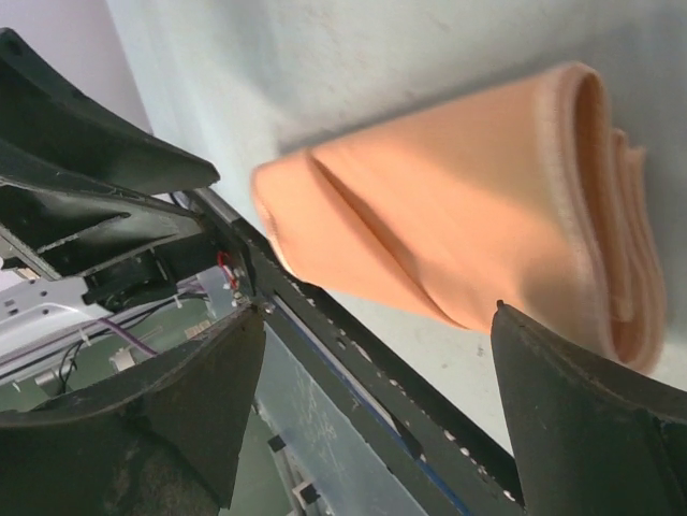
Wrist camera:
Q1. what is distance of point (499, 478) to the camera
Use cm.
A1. 24.7 cm

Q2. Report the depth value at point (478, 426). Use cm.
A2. 24.3 cm

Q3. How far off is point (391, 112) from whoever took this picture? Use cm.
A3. 19.8 cm

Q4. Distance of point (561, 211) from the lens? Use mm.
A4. 118 mm

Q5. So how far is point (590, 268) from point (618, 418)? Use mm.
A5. 59 mm

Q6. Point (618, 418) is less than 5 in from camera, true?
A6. Yes

